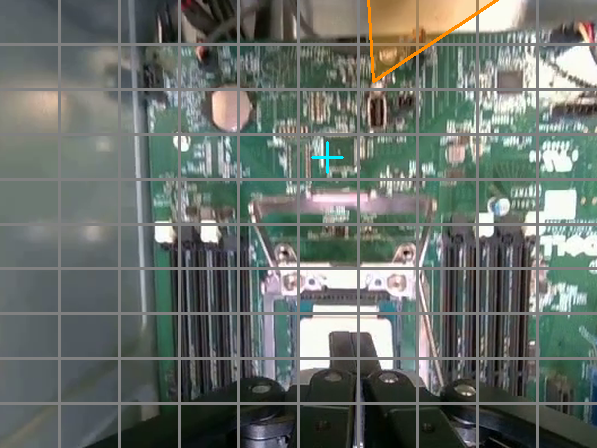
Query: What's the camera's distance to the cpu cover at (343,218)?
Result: 0.200 meters
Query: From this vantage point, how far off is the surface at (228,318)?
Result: 0.209 meters
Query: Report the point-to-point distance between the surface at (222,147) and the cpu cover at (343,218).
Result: 0.064 meters
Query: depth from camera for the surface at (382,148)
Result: 0.195 meters
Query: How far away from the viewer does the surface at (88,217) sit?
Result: 0.167 meters
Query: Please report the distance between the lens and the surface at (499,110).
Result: 0.188 meters
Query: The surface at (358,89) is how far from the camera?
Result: 0.194 meters
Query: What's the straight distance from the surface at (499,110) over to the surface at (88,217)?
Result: 0.172 meters
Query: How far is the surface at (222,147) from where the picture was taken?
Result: 0.204 meters
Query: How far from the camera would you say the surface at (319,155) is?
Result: 0.199 meters
